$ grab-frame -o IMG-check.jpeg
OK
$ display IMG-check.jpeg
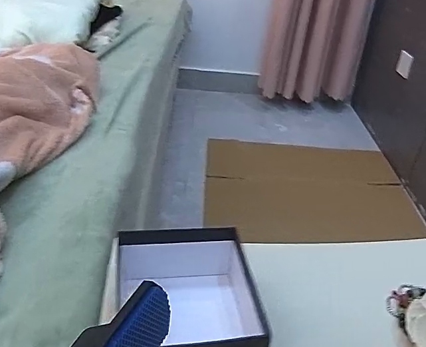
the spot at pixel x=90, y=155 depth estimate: 0.559 m
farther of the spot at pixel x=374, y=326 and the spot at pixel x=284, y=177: The spot at pixel x=284, y=177
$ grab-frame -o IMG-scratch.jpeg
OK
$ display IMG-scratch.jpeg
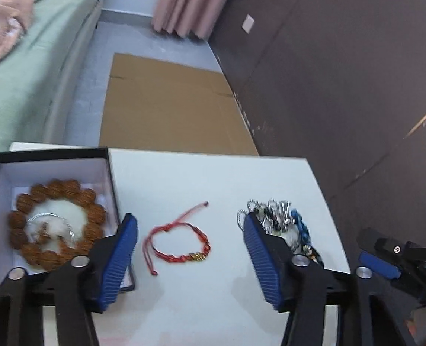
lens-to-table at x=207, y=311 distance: 0.194 m
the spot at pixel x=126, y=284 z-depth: 0.132 m
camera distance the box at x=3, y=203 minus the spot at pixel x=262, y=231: 0.026 m
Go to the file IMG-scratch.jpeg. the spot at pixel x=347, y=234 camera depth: 0.632 m
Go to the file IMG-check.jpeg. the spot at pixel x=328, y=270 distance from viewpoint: 0.397 m
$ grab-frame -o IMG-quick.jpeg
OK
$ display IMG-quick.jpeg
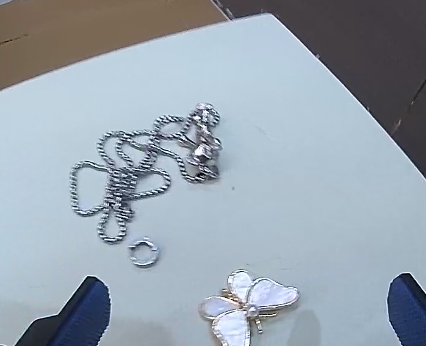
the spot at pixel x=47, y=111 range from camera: 0.206 m
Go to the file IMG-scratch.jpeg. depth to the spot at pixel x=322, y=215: 0.331 m
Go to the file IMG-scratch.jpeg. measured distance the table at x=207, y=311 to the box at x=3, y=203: 0.209 m
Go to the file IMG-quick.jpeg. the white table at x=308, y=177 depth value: 0.195 m
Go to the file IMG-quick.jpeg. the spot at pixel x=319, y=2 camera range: 0.692 m
